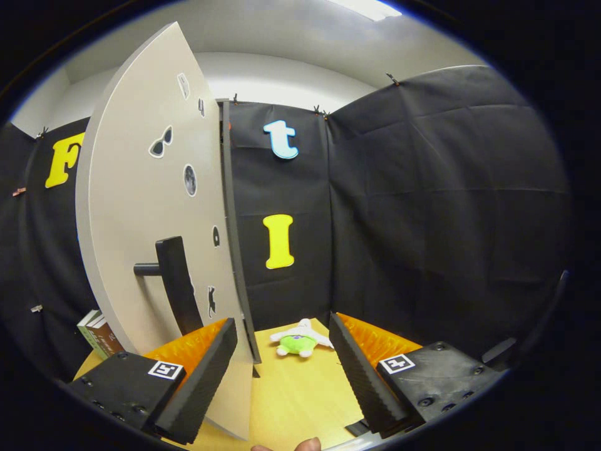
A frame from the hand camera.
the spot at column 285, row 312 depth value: 124.5cm
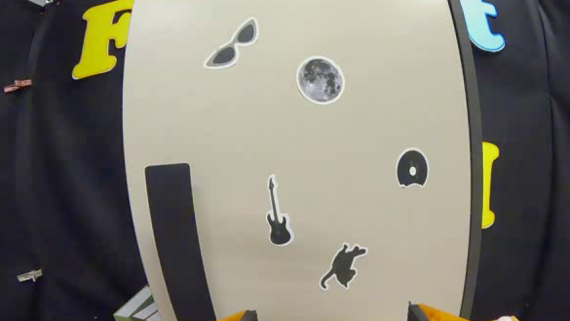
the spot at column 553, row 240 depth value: 89.1cm
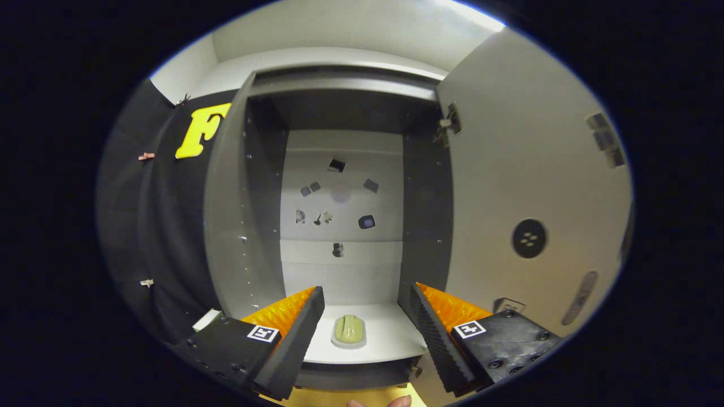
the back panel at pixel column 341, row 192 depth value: 51.0cm
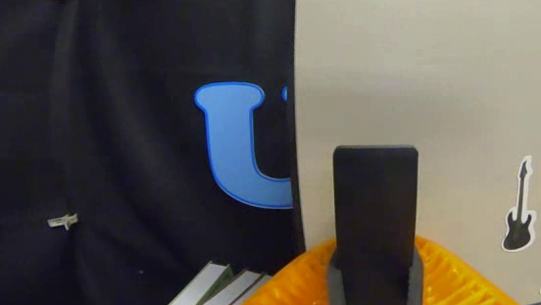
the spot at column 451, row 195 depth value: 13.4cm
